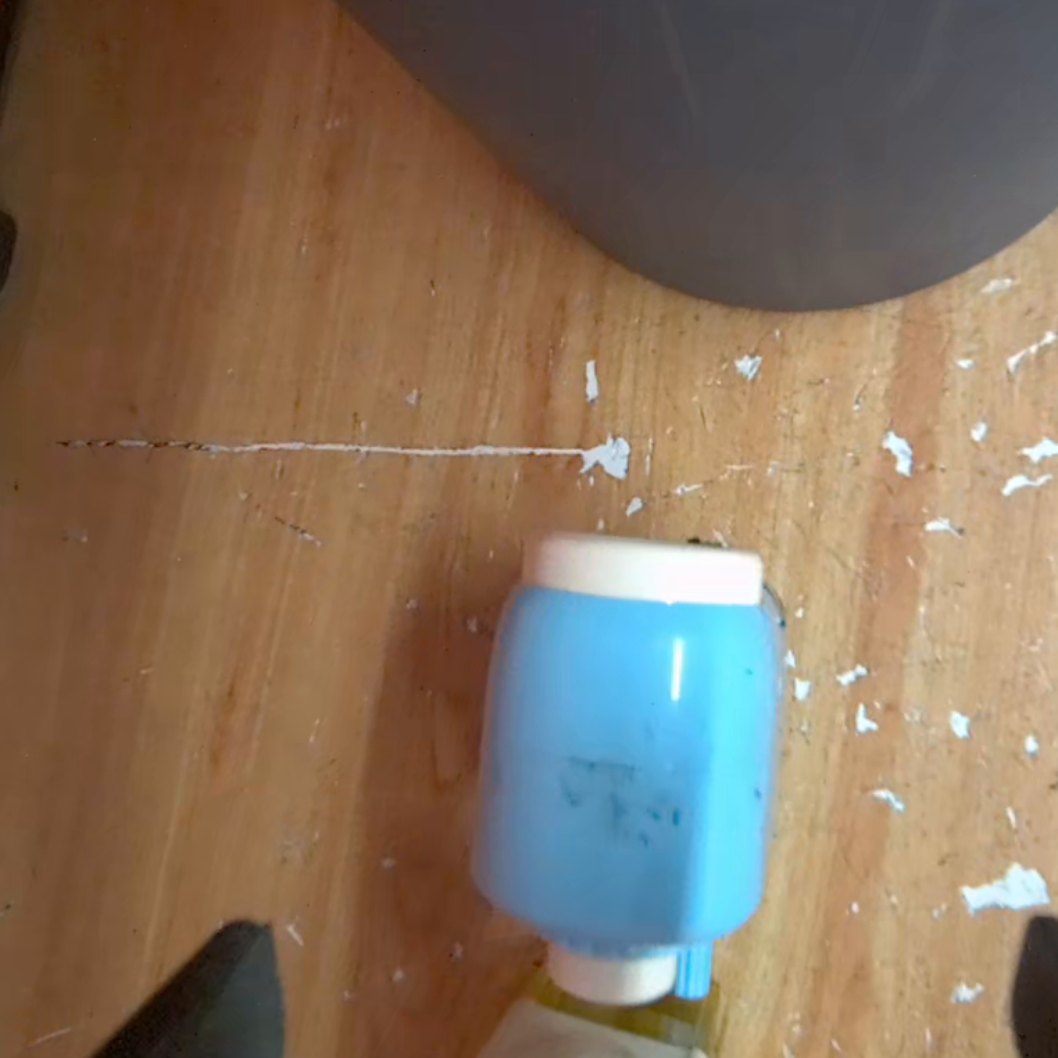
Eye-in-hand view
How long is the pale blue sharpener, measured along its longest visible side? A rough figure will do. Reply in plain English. Probably 8 cm.
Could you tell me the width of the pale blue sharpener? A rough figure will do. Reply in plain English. 5 cm or so.
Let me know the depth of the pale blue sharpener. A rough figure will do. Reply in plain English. Roughly 16 cm.
